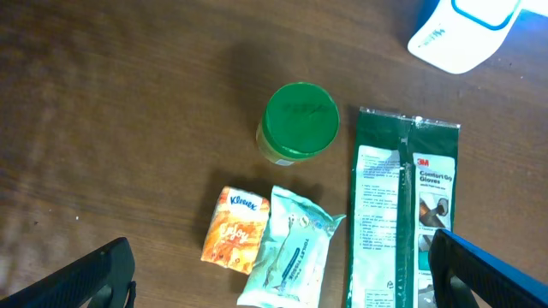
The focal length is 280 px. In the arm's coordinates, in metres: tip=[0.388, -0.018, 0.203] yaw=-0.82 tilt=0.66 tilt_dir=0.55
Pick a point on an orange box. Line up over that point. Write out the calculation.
Orange box: at (241, 215)
Where the gripper would land: (244, 223)
Offset right in the picture ~ -0.005 m
Offset up in the picture ~ 0.008 m
Picture right, in the arm's axes = (cos(yaw), sin(yaw)) = (cos(-0.82), sin(-0.82)) = (0.682, -0.731)
Picture up, in the arm's axes = (-sin(yaw), cos(yaw)) = (0.731, 0.682)
Move = offset right * picture right + offset up * picture up = -0.005 * (0.682, -0.731) + 0.008 * (0.731, 0.682) = (0.002, 0.009) m
Target = tip + move = (0.388, -0.018) + (0.002, 0.009) = (0.390, -0.009) m
Distance to move = sqrt(0.002**2 + 0.009**2) = 0.009 m
Lined up before moving (within 0.02 m)? 0.009 < 0.02, so yes
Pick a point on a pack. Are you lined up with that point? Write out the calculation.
Pack: at (404, 165)
Where the gripper would land: (244, 223)
Offset right in the picture ~ 0.191 m
Offset up in the picture ~ 0.067 m
Picture right, in the arm's axes = (cos(yaw), sin(yaw)) = (cos(-0.82), sin(-0.82)) = (0.682, -0.731)
Picture up, in the arm's axes = (-sin(yaw), cos(yaw)) = (0.731, 0.682)
Move = offset right * picture right + offset up * picture up = 0.191 * (0.682, -0.731) + 0.067 * (0.731, 0.682) = (0.179, -0.094) m
Target = tip + move = (0.388, -0.018) + (0.179, -0.094) = (0.567, -0.112) m
Distance to move = sqrt(0.179**2 + (-0.094)**2) = 0.202 m
Lined up (within 0.02 m)? 0.202 >= 0.02, so no
